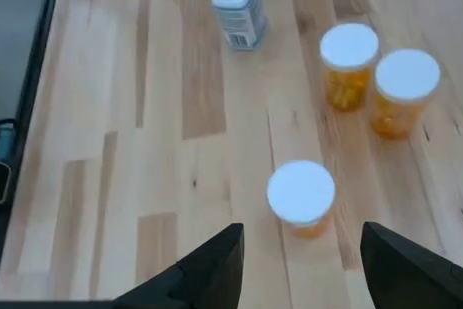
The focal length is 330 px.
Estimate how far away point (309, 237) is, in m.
0.267
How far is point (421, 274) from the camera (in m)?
0.070
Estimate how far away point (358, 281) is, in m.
0.253
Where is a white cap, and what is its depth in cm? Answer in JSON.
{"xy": [350, 43], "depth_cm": 25.6}
